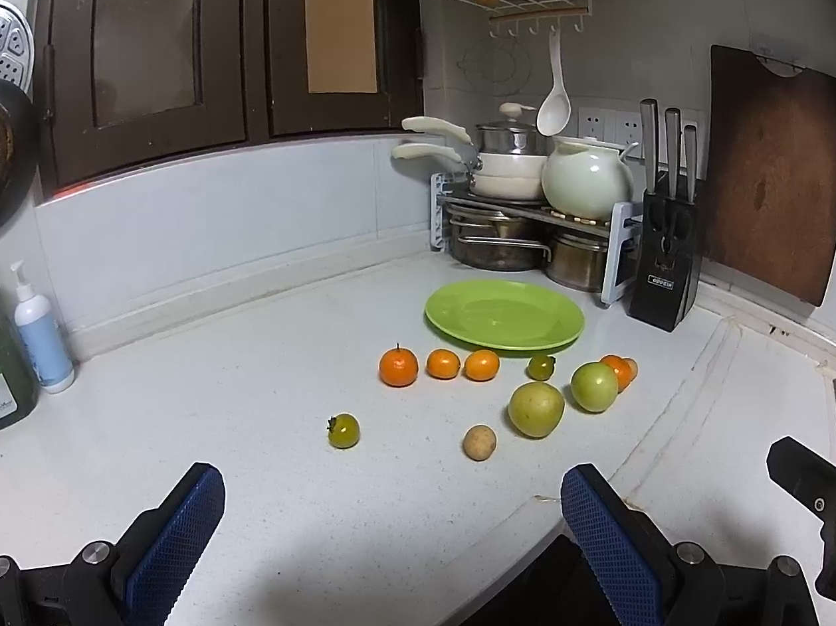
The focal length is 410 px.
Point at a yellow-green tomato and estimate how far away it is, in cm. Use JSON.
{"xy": [535, 407], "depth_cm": 32.4}
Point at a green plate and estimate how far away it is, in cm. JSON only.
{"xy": [495, 314], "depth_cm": 55.8}
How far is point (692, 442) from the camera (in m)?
0.31
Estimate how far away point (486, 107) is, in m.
0.72
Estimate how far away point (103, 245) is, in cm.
47.1
